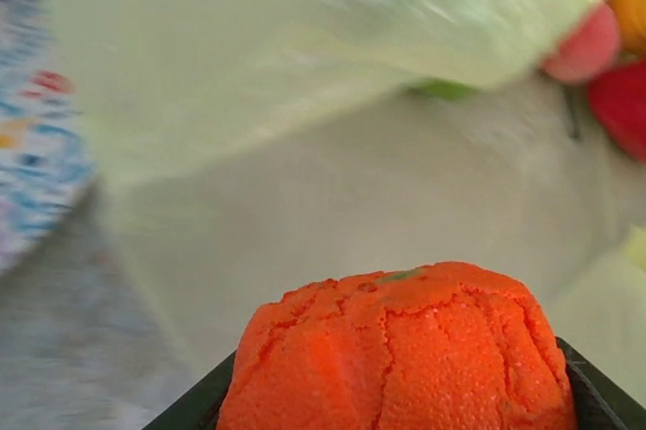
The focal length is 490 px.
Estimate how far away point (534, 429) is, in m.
0.063
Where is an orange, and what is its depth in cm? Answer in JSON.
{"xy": [399, 381], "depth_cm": 6.1}
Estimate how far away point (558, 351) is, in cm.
7.7
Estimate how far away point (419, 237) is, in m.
0.218
